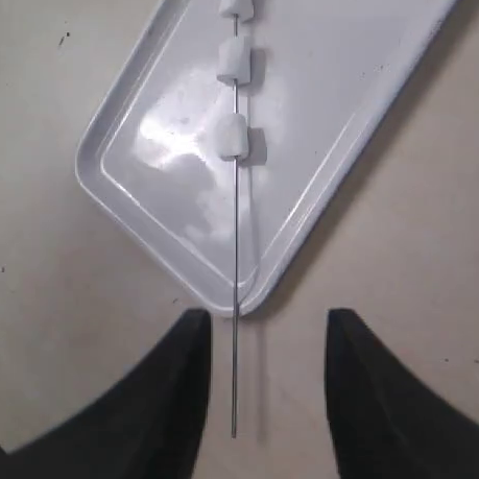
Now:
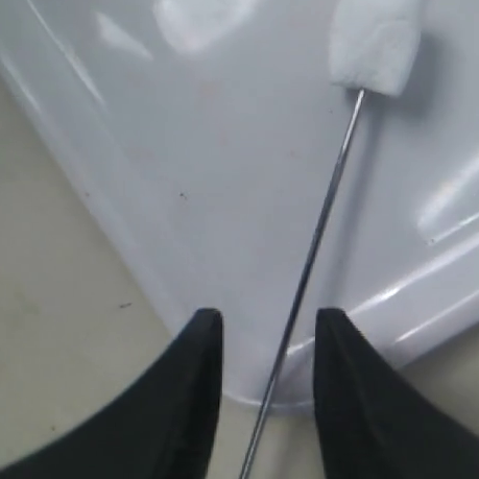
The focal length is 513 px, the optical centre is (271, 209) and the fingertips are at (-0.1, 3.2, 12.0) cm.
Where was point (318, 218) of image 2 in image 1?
[235, 219]
